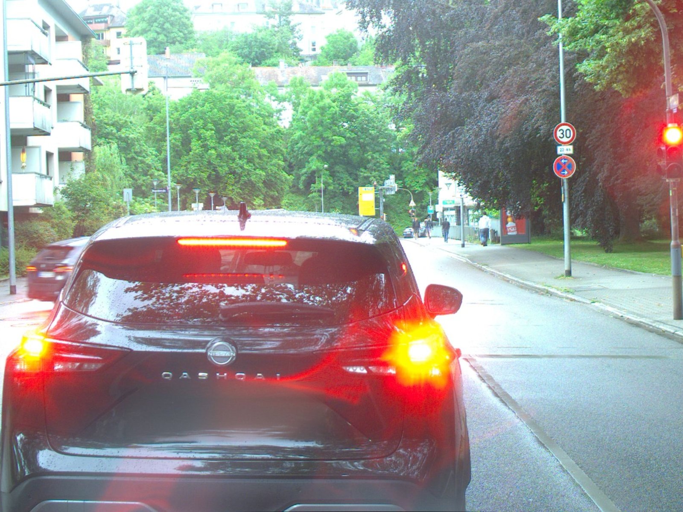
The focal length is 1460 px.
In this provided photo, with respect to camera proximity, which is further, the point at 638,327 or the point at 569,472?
the point at 638,327

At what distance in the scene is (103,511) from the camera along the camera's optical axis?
516cm

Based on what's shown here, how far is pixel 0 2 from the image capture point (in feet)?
168

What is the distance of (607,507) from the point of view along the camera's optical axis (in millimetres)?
8166

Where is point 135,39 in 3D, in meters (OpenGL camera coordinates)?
(-5.00, 5.23, -35.51)

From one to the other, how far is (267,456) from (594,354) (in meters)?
13.6

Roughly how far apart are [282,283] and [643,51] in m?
27.6

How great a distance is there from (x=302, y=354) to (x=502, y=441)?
5933 millimetres

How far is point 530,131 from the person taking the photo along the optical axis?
5343 centimetres

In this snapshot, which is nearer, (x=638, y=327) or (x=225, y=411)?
(x=225, y=411)

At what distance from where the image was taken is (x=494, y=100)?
58.0 m

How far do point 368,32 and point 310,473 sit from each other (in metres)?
59.7

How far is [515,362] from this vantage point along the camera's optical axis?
1708cm

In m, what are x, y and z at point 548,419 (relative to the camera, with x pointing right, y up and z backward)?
(1.71, -1.34, -12.04)

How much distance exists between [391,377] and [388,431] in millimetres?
189

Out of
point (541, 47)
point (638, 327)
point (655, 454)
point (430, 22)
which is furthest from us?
point (430, 22)

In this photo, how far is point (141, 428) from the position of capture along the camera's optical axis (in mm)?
5242

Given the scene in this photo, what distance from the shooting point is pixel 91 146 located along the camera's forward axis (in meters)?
68.1

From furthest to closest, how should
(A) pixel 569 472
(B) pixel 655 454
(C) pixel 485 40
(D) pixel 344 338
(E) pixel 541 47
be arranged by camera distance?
(C) pixel 485 40 → (E) pixel 541 47 → (B) pixel 655 454 → (A) pixel 569 472 → (D) pixel 344 338

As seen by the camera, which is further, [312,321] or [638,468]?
[638,468]

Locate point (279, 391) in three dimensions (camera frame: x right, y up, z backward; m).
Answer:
(-0.22, -0.47, -5.12)

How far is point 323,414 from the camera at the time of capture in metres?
5.15

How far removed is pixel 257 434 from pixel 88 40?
2540 inches
